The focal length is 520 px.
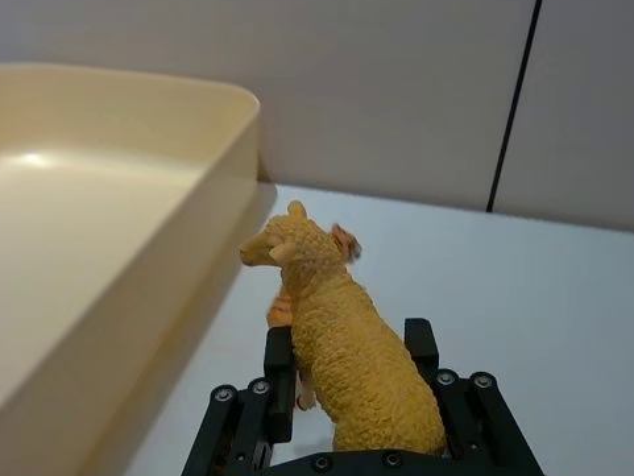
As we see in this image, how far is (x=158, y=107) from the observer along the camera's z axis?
1.411ft

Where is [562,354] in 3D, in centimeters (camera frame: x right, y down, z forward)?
(15.0, 7.1, 30.9)

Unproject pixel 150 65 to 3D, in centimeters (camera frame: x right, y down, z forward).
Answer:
(-13.5, -14.0, 42.4)

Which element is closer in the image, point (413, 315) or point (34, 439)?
point (34, 439)

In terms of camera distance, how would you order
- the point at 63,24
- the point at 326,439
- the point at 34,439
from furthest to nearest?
the point at 63,24
the point at 326,439
the point at 34,439

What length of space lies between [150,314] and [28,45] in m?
0.307

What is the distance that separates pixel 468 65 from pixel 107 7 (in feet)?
0.920

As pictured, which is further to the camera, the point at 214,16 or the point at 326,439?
the point at 214,16

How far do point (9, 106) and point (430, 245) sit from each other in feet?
1.192

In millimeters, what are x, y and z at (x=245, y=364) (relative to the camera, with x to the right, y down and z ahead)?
(-40, 71, 293)

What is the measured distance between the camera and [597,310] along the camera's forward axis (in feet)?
1.118

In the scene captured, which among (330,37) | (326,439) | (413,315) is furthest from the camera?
(330,37)

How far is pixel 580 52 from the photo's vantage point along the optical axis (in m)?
0.356

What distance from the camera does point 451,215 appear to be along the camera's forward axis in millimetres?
420

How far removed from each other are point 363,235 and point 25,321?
22.9 cm

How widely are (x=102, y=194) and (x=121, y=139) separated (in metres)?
0.056

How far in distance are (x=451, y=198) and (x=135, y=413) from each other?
0.294 metres

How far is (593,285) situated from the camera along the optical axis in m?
0.361

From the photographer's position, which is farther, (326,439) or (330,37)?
(330,37)

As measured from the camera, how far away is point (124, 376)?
0.249 metres

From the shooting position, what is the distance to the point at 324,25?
38.1cm

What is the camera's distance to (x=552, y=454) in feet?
0.837

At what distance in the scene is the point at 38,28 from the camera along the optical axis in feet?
1.393
